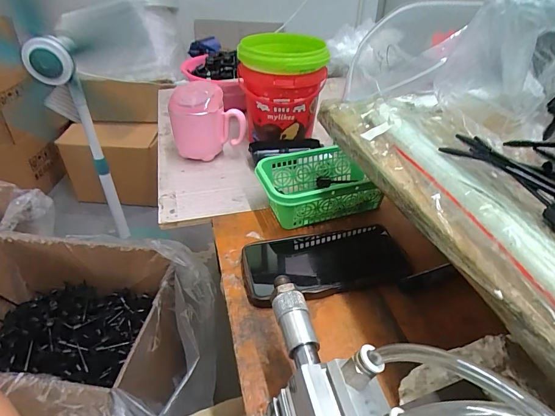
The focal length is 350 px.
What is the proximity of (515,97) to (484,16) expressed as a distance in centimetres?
7.6

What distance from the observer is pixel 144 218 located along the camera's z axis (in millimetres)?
1651

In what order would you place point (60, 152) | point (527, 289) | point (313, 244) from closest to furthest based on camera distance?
point (527, 289) < point (313, 244) < point (60, 152)

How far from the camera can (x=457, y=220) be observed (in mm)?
210

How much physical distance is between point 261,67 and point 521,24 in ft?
1.063

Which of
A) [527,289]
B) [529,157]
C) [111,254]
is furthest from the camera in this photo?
[111,254]

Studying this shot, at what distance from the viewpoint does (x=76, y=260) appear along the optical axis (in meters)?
0.811

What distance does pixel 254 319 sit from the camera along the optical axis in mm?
323

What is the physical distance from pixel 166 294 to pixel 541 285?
62.6 centimetres

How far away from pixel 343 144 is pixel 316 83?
0.731 feet

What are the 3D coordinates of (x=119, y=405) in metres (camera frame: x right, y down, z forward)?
(-0.235, 0.294, 0.527)

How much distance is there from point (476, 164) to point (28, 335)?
0.919 m

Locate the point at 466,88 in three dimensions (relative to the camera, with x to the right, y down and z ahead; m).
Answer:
(0.142, -0.090, 0.267)

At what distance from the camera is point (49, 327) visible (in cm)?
75.2

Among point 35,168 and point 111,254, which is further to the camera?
point 35,168

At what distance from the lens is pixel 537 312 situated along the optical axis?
0.161 metres

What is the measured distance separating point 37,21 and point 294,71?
2.315ft

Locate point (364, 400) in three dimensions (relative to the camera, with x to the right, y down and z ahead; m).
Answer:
(0.044, 0.097, 0.179)

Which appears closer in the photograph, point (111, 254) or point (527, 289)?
point (527, 289)

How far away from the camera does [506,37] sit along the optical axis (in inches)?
9.64

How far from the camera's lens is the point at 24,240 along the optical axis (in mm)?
798

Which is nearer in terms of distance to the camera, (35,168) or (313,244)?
(313,244)

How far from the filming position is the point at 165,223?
43.6 cm
